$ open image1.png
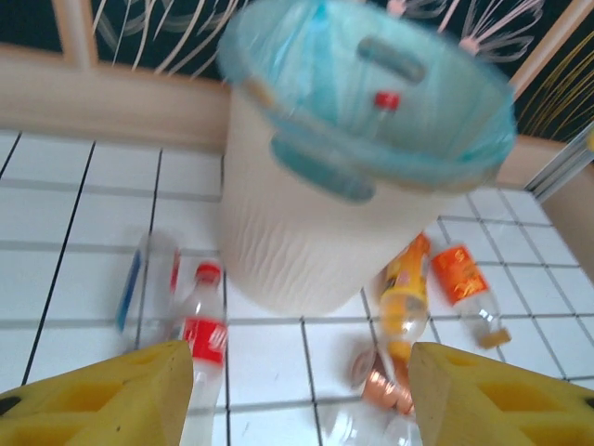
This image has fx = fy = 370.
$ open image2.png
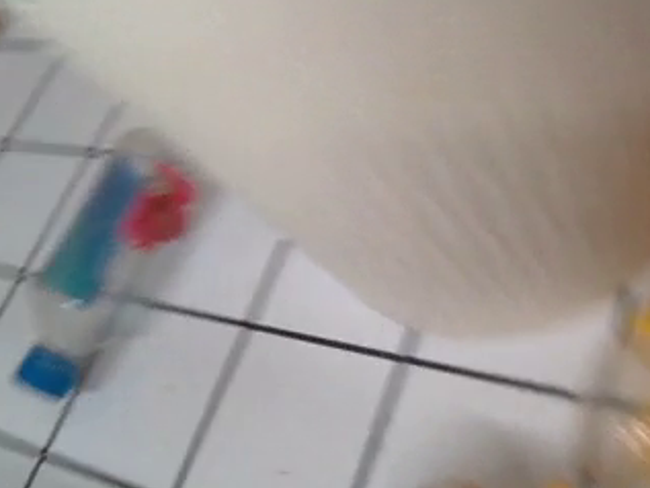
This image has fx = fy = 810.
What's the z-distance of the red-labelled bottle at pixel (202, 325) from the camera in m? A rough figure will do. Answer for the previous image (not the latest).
0.38
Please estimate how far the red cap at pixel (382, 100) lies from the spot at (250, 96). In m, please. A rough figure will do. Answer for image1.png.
0.25
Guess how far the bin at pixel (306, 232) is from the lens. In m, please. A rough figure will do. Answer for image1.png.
0.33
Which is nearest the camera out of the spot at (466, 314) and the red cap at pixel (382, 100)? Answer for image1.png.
red cap at pixel (382, 100)
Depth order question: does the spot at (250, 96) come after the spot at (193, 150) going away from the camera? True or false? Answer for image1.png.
false
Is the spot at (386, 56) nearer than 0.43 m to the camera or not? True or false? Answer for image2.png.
true
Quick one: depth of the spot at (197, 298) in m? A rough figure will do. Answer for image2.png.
0.48
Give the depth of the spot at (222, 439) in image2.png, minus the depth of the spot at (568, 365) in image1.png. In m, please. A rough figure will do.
-0.13
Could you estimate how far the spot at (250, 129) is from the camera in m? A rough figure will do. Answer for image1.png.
0.29
